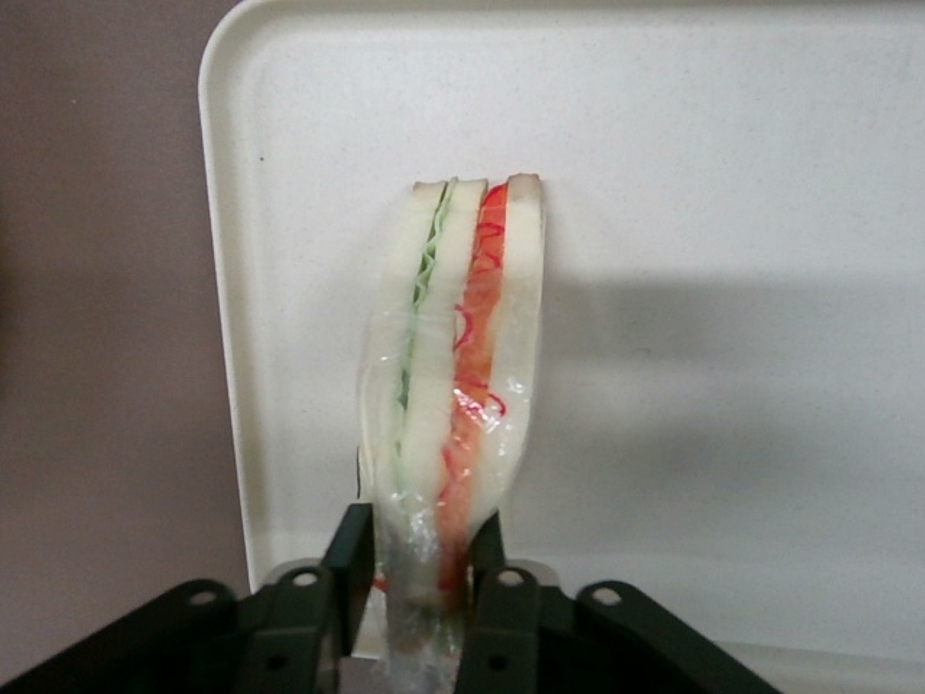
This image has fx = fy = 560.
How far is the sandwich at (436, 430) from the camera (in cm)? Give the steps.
True size ~ 4.4 cm
Opposite edges: (360, 421), (525, 441)
Apparent size = sqrt((525 - 360)**2 + (441 - 421)**2) = 166 px
Distance from the camera = focal length * true size / apparent size = 560 * 4.4 / 166 = 14.8 cm
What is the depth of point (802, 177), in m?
0.188
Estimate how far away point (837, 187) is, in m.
0.188
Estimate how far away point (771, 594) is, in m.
0.232
